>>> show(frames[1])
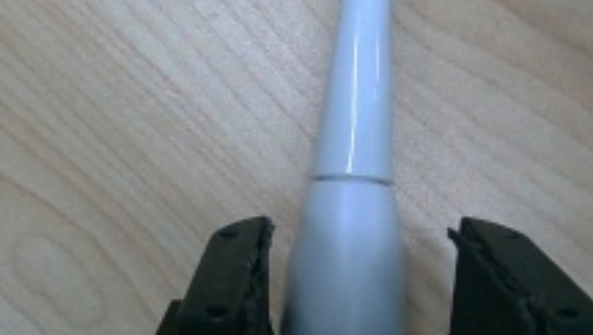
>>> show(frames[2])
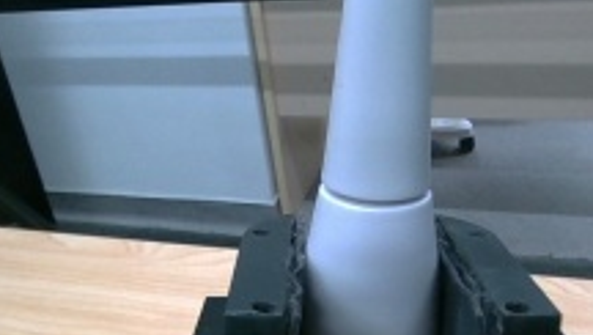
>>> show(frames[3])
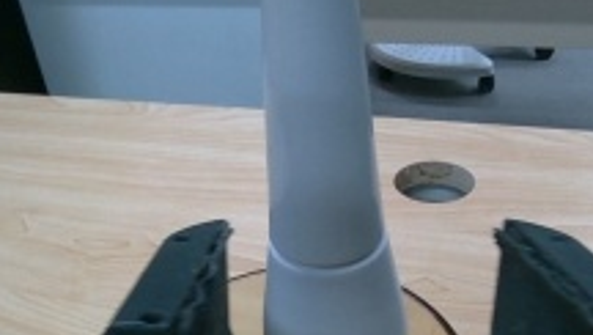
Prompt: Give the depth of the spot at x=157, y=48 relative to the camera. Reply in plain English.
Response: The camera is separated from the spot at x=157, y=48 by 1543 mm.

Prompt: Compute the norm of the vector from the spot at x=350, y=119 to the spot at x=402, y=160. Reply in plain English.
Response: As the crow flies, the spot at x=350, y=119 to the spot at x=402, y=160 is 312 mm.

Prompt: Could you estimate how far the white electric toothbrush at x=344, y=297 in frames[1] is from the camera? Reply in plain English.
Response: In camera coordinates, the white electric toothbrush at x=344, y=297 in frames[1] has a depth of 86 mm.

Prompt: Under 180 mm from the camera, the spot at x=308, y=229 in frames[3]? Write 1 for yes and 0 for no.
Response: 1

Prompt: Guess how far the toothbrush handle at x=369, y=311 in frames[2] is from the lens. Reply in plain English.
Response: The toothbrush handle at x=369, y=311 in frames[2] lies at roughly 86 mm from the camera.

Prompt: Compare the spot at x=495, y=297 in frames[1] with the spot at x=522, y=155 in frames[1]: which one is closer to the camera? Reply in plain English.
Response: Checking the spot at x=495, y=297 in frames[1] against the spot at x=522, y=155 in frames[1], the one with less depth is the spot at x=495, y=297 in frames[1].

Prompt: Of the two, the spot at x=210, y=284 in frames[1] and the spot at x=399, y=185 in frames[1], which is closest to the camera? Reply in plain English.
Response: From the camera's viewpoint, the closer of the spot at x=210, y=284 in frames[1] and the spot at x=399, y=185 in frames[1] is the spot at x=210, y=284 in frames[1].

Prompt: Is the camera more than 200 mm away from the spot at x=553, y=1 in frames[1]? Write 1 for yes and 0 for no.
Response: 0

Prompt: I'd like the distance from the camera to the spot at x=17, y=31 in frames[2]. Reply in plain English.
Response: Seen from the camera, the spot at x=17, y=31 in frames[2] lies at a depth of 1549 mm.

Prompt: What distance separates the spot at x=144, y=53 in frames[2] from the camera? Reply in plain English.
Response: From where the picture was taken, the spot at x=144, y=53 in frames[2] is about 1476 mm away.

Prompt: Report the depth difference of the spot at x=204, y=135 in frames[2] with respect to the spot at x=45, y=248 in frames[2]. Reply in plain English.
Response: From the camera, the spot at x=204, y=135 in frames[2] is more distant than the spot at x=45, y=248 in frames[2] by 985 mm.

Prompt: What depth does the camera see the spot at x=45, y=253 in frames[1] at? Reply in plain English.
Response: Relative to the camera, the spot at x=45, y=253 in frames[1] sits at a depth of 127 mm.

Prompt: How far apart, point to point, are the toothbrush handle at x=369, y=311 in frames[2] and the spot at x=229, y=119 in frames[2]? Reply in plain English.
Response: A straight line from the toothbrush handle at x=369, y=311 in frames[2] to the spot at x=229, y=119 in frames[2] would be 1422 mm long.

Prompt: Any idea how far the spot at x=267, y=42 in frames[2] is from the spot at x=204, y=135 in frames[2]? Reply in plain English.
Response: Between the spot at x=267, y=42 in frames[2] and the spot at x=204, y=135 in frames[2], the distance is 295 mm.

